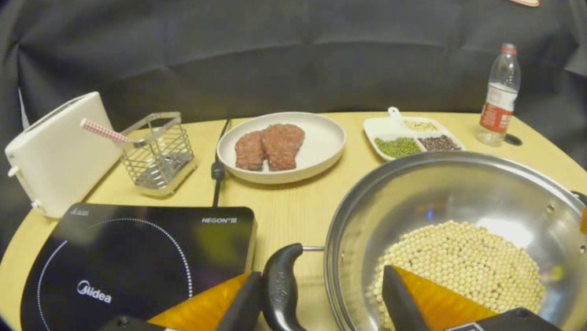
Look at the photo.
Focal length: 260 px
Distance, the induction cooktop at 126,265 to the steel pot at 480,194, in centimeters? Best guess: 37.8 cm.
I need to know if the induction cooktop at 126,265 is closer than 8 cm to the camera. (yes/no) no
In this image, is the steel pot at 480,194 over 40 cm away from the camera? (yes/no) no
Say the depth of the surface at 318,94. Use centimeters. It's about 55.3 cm away.
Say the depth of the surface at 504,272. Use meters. Estimated at 0.160 m.
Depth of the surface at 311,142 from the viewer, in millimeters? Around 460 mm.
